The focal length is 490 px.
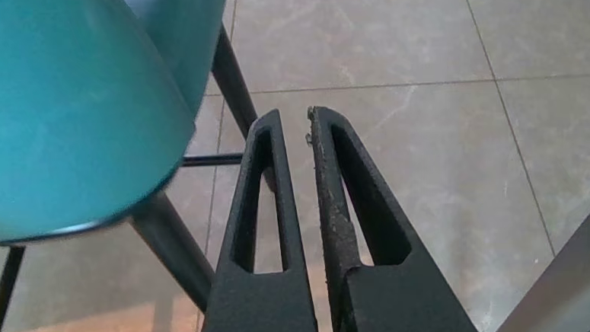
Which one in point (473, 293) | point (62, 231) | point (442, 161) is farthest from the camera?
point (442, 161)

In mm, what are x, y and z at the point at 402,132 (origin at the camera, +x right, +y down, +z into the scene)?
(217, -69, 1021)

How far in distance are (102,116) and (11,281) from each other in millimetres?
587

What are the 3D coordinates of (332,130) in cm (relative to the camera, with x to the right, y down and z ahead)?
(0.9, -0.9, 12.2)

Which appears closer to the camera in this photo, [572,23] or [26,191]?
[26,191]

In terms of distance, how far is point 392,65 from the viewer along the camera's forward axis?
3.712ft

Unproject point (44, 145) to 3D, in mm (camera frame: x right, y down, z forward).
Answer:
(-118, -10, 223)

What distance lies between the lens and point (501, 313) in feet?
2.633

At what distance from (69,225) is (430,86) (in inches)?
36.42

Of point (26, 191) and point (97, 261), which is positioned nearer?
point (26, 191)

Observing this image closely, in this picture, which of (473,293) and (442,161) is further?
(442,161)

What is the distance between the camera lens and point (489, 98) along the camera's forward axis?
1054 millimetres

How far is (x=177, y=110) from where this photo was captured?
308mm

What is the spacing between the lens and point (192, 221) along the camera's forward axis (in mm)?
936

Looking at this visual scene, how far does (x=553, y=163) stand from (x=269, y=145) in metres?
0.966

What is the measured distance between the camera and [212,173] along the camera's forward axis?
3.267 ft

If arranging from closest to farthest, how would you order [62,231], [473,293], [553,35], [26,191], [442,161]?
1. [26,191]
2. [62,231]
3. [473,293]
4. [442,161]
5. [553,35]

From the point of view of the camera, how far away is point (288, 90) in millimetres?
1112

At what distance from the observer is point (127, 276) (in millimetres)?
880

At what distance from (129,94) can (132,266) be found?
28.25 inches

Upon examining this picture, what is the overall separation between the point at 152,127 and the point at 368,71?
903mm

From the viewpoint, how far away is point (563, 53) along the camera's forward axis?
3.651 feet

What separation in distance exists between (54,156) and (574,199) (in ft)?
3.004
